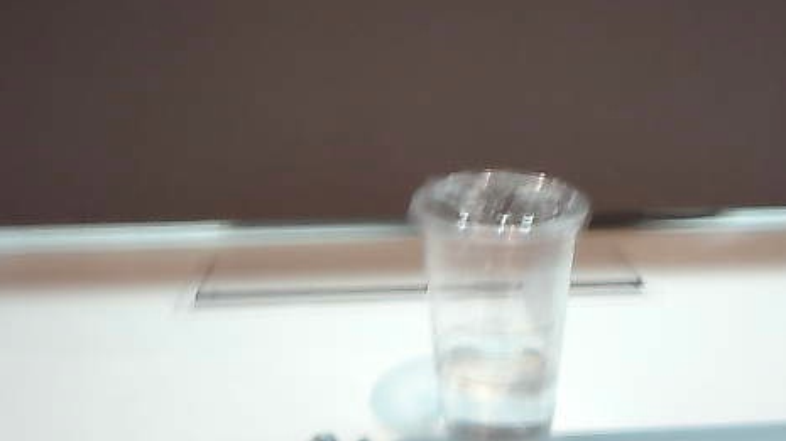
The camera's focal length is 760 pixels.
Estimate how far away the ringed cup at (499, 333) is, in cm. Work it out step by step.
Actual size: about 14.3 cm
Edge pixels: (499, 171), (499, 435)
Size in pixels = 435 - 171 = 264 px
Distance = focal length * actual size / size in pixels = 760 * 14.3 / 264 = 41.2 cm
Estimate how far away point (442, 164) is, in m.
0.73
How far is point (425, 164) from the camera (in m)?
0.73
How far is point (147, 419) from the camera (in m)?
0.47
